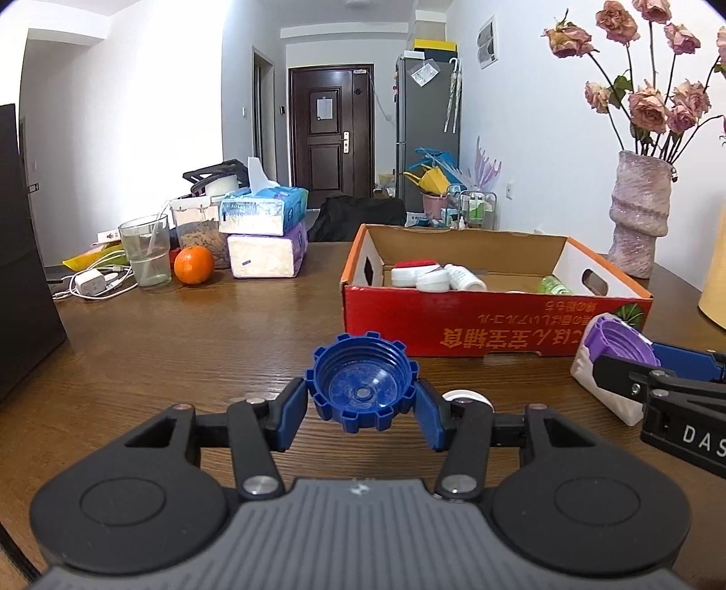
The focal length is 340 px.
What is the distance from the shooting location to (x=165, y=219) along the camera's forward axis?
45.5 centimetres

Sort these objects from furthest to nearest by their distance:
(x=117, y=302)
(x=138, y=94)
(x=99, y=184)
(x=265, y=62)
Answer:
(x=265, y=62), (x=99, y=184), (x=138, y=94), (x=117, y=302)

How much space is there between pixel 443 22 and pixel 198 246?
3.825 meters

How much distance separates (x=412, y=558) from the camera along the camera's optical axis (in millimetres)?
40

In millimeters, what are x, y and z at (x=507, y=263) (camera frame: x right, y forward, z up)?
(230, 496, 61)

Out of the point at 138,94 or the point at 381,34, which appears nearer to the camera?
the point at 138,94

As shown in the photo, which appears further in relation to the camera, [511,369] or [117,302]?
[117,302]

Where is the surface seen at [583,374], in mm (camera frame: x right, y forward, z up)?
(198, 251, -64)

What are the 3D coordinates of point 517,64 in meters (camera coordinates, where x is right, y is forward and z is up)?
(0.873, 1.407, 1.339)

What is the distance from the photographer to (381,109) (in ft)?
13.502

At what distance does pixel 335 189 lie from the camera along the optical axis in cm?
467.9

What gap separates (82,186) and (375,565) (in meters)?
3.893

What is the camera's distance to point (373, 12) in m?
2.997

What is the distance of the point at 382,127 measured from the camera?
4.264 meters

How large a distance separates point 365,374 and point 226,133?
291.2cm

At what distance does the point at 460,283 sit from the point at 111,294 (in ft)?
1.749

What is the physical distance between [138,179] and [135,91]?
2.752ft

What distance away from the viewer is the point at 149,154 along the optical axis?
234.3 centimetres

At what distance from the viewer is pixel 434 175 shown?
8.391ft

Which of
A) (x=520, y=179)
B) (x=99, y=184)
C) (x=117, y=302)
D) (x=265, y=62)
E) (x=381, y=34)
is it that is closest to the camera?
(x=117, y=302)

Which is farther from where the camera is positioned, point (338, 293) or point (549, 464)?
point (338, 293)

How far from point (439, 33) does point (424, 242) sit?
3703 mm

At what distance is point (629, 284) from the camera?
307 mm
